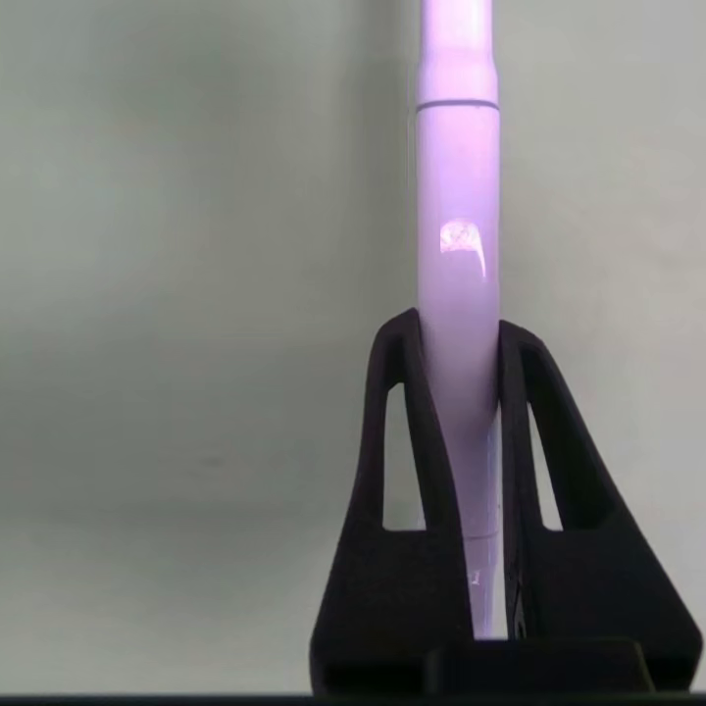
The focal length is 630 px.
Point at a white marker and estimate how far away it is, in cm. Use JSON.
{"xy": [456, 195], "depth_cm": 13.5}
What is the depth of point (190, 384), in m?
0.18
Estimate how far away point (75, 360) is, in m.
0.18
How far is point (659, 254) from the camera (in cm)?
16.9
